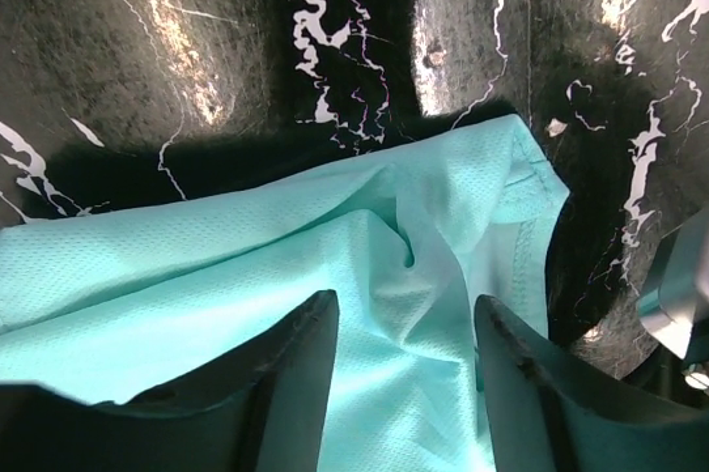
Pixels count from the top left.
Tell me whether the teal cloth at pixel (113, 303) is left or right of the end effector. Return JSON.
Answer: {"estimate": "left"}
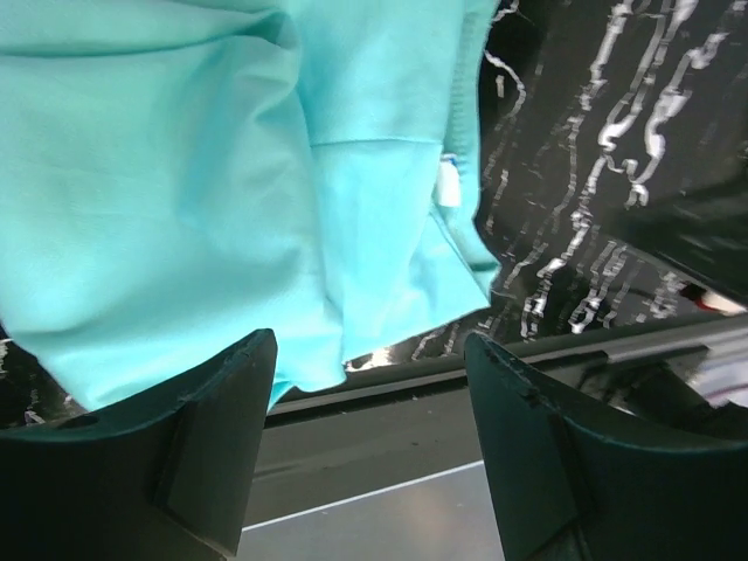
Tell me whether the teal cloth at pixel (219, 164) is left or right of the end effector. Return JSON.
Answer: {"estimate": "left"}
